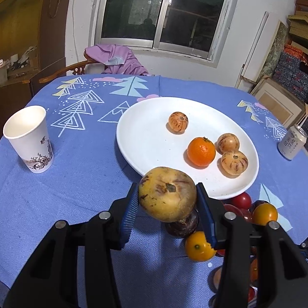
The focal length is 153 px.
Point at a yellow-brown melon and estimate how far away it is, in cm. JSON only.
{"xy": [167, 194], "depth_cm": 10.1}
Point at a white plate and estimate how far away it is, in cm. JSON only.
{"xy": [144, 144], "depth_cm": 25.2}
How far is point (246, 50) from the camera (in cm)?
109.9
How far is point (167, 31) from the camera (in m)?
1.061
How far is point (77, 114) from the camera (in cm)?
28.9
